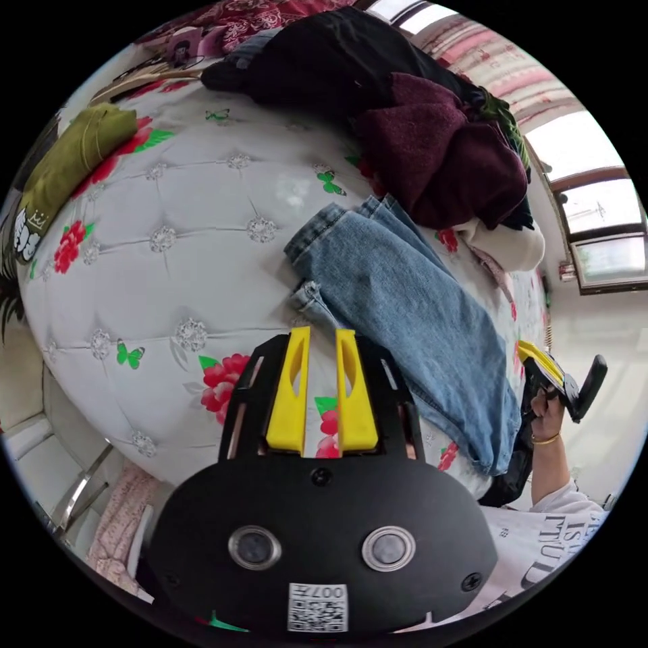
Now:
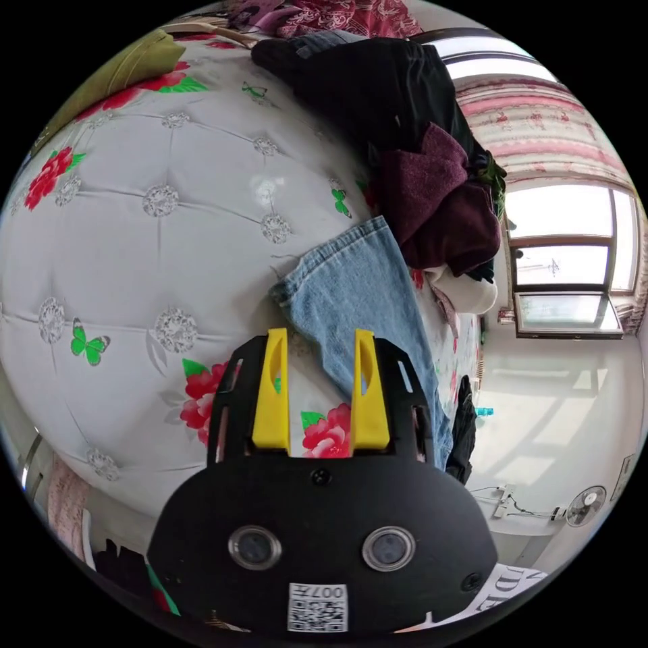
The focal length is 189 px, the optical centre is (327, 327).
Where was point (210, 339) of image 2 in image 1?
[218, 336]
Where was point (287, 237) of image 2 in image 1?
[274, 233]
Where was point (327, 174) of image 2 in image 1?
[309, 161]
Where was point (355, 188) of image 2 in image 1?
[345, 164]
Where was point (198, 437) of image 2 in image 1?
[216, 419]
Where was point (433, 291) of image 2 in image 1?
[473, 252]
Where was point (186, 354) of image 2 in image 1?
[201, 352]
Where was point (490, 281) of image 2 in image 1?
[531, 227]
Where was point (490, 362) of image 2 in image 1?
[558, 327]
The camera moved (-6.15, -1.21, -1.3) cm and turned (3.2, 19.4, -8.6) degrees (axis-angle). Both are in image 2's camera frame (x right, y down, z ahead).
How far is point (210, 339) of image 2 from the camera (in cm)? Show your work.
Same point in image 1: (218, 336)
Lens distortion: too large to triangulate
Depth ≈ 13.5 cm
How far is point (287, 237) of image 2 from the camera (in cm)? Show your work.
Same point in image 1: (274, 233)
Lens distortion: too large to triangulate
Depth ≈ 18.2 cm
